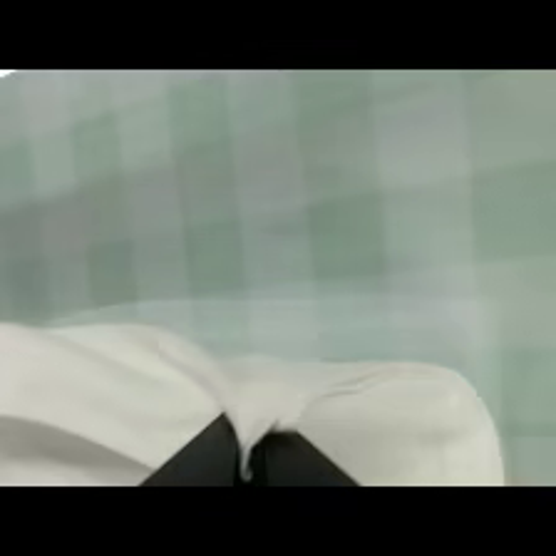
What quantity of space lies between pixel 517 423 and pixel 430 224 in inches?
3.97

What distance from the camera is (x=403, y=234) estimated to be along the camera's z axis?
27.9 centimetres

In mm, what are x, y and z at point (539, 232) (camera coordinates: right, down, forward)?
(130, -34, 250)

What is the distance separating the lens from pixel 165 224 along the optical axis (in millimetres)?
345

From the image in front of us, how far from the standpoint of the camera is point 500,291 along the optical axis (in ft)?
0.854

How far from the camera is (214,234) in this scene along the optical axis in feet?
1.081

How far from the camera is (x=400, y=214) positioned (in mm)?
278

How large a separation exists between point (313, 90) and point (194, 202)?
0.299 feet

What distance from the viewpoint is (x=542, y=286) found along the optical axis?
25.1cm

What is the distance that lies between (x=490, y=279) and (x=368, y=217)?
0.065m

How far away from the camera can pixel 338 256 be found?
0.971 ft

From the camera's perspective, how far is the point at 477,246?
26.3cm

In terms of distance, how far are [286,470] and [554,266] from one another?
0.176 metres

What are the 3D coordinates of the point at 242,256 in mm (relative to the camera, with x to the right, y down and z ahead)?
(0, -30, 322)

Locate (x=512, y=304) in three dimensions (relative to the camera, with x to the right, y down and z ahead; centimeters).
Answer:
(12.3, -0.2, 25.8)

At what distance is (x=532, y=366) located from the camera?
0.846ft

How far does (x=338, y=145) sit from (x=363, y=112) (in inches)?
0.76

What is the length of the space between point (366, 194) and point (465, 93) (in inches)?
2.45
